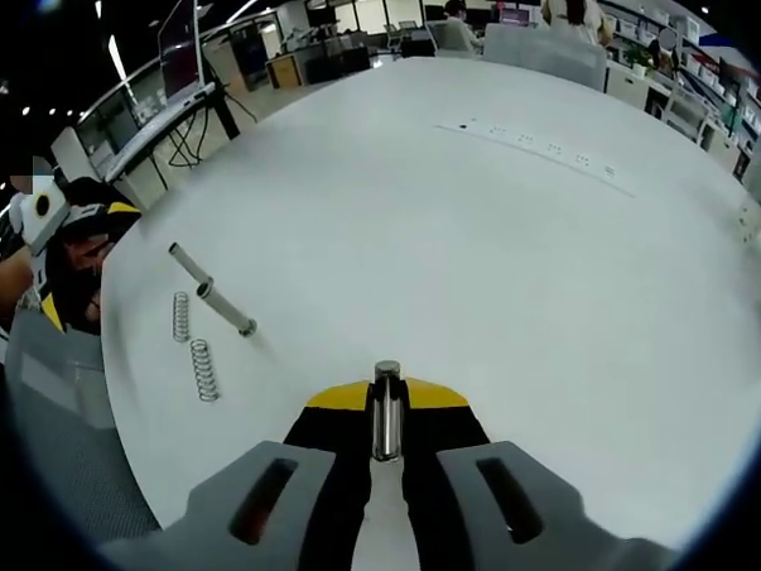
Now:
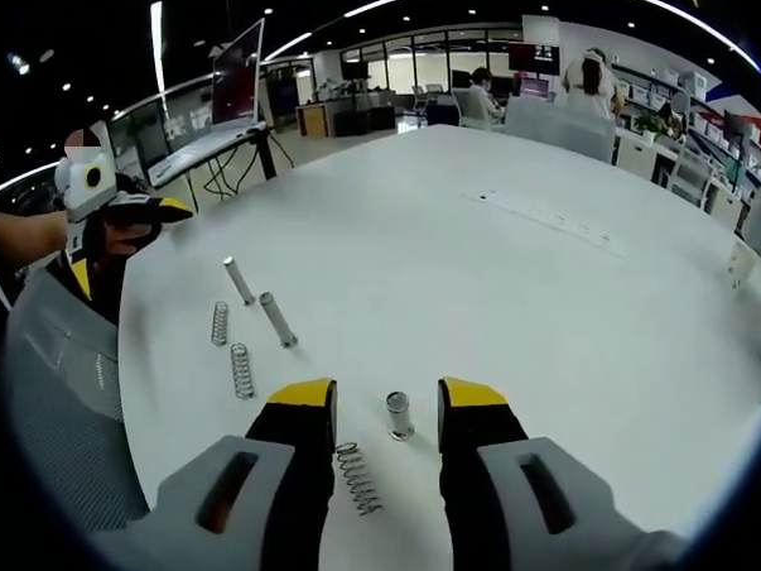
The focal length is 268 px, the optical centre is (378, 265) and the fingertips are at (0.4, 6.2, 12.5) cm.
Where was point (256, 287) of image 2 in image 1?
[215, 267]
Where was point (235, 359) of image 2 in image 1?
[197, 356]
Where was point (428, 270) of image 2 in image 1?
[404, 220]
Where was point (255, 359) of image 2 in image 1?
[216, 354]
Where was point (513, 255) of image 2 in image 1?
[505, 193]
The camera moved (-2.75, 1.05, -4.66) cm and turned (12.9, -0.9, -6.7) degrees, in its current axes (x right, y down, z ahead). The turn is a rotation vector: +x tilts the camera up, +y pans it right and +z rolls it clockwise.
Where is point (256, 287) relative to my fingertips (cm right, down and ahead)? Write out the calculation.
Match in image 1: (215, 267)
Lens distortion: too large to triangulate
Depth ≈ 29.2 cm
Right of the camera ≈ -14.3 cm
Down from the camera ≈ 2.6 cm
From the fingertips = (right, down, depth) − fingertips = (-14.3, 2.6, 29.2) − (0.4, 6.2, 12.5) = (-14.7, -3.6, 16.7) cm
Between the fingers? no
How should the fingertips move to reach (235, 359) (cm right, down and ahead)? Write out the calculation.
Match in image 1: (197, 356)
Lens distortion: too large to triangulate
Depth ≈ 20.5 cm
Right of the camera ≈ -12.8 cm
Down from the camera ≈ 8.4 cm
From the fingertips = (right, down, depth) − fingertips = (-12.8, 8.4, 20.5) − (0.4, 6.2, 12.5) = (-13.2, 2.2, 8.0) cm
Between the fingers? no
